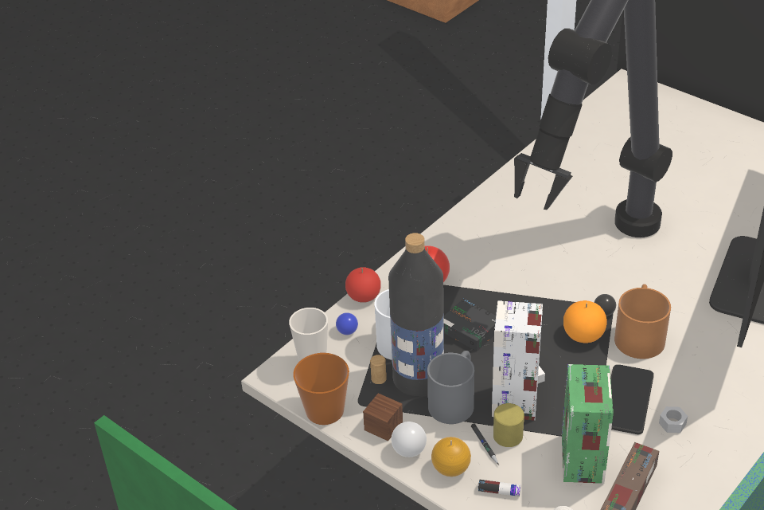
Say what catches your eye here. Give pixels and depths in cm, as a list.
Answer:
- nut (673, 414): 204.4 cm
- battery (499, 488): 193.4 cm

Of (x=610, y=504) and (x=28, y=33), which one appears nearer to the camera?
(x=610, y=504)

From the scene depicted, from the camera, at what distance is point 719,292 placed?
7.410ft

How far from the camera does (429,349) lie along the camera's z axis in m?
2.037

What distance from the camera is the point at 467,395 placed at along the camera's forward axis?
6.642 feet

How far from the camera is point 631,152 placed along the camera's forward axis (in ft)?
7.551

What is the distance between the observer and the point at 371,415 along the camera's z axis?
2018mm

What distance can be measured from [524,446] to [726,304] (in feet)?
1.638

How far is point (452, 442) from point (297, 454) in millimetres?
1067

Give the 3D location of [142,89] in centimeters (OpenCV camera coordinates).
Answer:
(-80.3, -55.5, 417.4)

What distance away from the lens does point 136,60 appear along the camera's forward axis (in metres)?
4.316

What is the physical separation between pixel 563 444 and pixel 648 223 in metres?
0.574

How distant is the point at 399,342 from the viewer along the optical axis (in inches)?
80.22

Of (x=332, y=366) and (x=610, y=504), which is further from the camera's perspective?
(x=332, y=366)

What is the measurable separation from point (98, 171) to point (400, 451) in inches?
84.30

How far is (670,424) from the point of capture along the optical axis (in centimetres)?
201.3

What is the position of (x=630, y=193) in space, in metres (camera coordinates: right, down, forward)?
(0.473, -0.117, 2.361)

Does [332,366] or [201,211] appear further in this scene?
[201,211]
